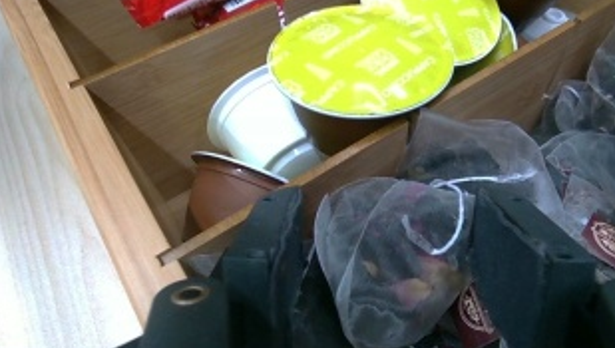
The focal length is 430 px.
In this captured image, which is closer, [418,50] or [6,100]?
[418,50]

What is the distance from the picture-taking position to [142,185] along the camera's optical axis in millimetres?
123

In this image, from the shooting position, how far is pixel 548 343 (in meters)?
0.07

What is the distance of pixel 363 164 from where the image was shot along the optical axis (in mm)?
114

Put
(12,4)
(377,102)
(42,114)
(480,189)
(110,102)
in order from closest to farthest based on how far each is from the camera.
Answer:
(480,189), (377,102), (110,102), (12,4), (42,114)

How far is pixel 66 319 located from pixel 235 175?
99mm

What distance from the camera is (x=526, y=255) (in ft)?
0.22

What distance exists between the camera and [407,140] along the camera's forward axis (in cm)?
11.8

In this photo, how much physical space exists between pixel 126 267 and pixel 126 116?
0.07m

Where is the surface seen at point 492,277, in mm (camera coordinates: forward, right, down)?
(80, 36, 20)

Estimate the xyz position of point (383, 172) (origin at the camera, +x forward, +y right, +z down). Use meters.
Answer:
(0.122, 0.022, -0.001)

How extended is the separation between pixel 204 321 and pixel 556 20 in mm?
189

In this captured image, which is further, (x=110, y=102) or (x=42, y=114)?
(x=42, y=114)

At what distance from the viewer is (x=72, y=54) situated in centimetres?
15.9

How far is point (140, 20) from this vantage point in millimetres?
158

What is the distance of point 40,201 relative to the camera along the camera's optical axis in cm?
20.7

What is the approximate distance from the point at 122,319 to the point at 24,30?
0.350ft
